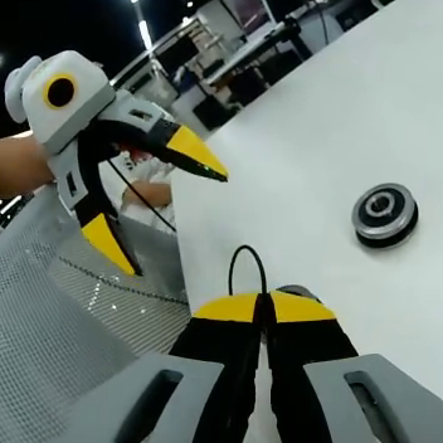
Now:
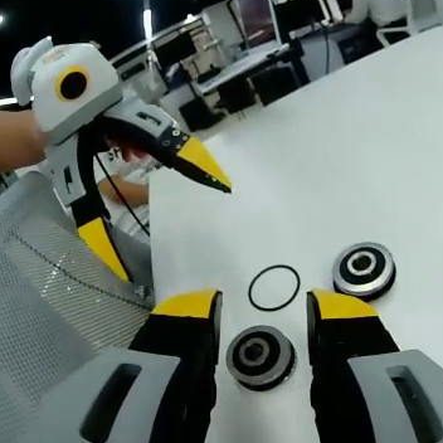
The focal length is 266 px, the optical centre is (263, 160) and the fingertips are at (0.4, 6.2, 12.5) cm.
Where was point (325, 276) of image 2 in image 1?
[346, 227]
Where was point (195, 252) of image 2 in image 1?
[213, 238]
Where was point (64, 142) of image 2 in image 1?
[64, 150]
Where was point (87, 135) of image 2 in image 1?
[86, 140]
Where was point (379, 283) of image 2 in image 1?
[401, 222]
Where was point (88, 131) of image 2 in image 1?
[86, 136]
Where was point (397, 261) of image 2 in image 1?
[415, 197]
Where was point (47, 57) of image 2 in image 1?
[34, 72]
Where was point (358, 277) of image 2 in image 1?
[378, 219]
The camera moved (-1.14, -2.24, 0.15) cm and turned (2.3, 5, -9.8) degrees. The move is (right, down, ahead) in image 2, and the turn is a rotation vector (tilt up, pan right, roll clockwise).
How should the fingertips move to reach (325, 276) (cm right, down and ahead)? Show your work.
In image 1: (346, 227)
Lens distortion: too large to triangulate
Depth by eye ≈ 18.2 cm
Right of the camera ≈ 4.6 cm
Down from the camera ≈ 8.6 cm
From the fingertips = (right, down, depth) - fingertips = (4.6, 8.6, 18.2) - (0.4, 6.2, 12.5) = (4.2, 2.4, 5.7) cm
Would the fingertips close on that exact spot? no
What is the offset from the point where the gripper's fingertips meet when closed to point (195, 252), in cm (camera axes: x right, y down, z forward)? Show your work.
In image 1: (213, 238)
Lens distortion: too large to triangulate
Depth by eye ≈ 26.8 cm
Right of the camera ≈ -7.3 cm
Down from the camera ≈ 9.9 cm
From the fingertips = (right, down, depth) - fingertips = (-7.3, 9.9, 26.8) - (0.4, 6.2, 12.5) = (-7.7, 3.7, 14.3) cm
Would the fingertips close on that exact spot? no
